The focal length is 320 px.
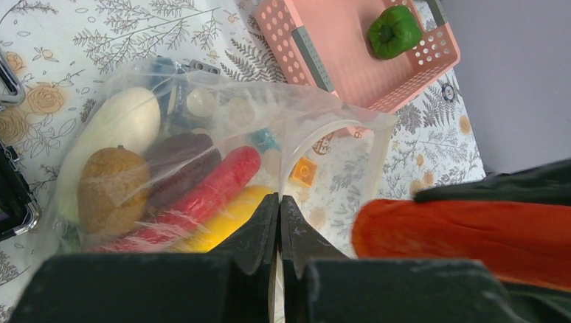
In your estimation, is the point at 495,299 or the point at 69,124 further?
the point at 69,124

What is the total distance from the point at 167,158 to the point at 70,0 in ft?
0.618

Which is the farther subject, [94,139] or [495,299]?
[94,139]

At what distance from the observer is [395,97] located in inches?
18.49

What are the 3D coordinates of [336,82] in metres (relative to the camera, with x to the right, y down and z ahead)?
(0.077, -0.119, 0.477)

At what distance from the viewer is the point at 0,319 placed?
0.257 metres

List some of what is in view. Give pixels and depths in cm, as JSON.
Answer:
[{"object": "basket", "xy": [279, 26], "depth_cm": 38.0}, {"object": "bag", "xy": [191, 129], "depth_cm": 31.7}, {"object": "pepper", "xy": [394, 32], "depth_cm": 47.8}, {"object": "carrot", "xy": [471, 236], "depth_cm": 11.8}]

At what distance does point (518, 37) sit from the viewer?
1.925ft

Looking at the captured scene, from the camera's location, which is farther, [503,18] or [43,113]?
[503,18]

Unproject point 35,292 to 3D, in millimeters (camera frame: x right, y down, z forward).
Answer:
(-25, 13, 31)

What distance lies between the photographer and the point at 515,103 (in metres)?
0.630

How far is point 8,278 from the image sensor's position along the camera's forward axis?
26.2 cm

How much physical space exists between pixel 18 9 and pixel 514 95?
77.6 centimetres

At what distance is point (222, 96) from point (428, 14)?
0.513 m

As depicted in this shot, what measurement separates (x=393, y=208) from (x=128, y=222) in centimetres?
19.9

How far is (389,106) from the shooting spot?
436 millimetres

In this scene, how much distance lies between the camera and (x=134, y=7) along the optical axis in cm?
33.8

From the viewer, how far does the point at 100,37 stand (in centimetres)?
31.8
